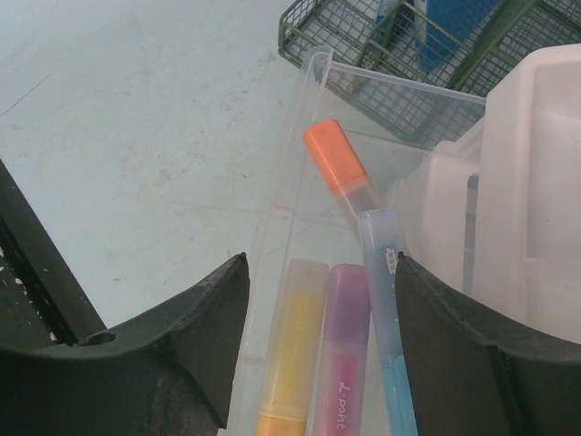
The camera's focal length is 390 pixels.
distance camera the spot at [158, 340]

About 7.5 cm.

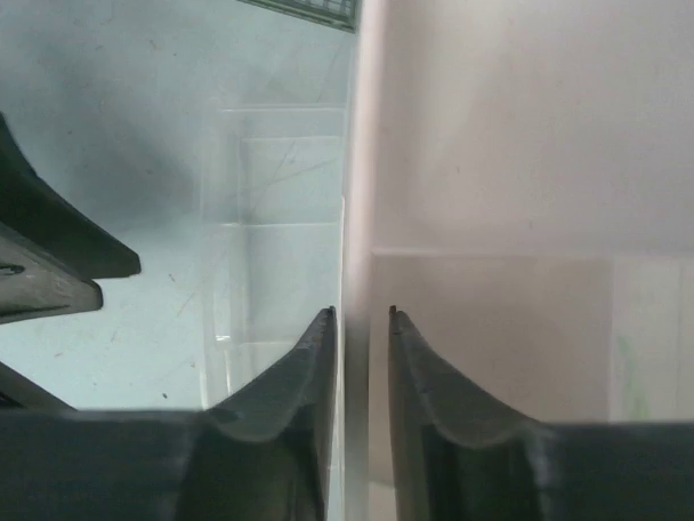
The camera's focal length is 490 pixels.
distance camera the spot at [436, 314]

About 20.7 cm.

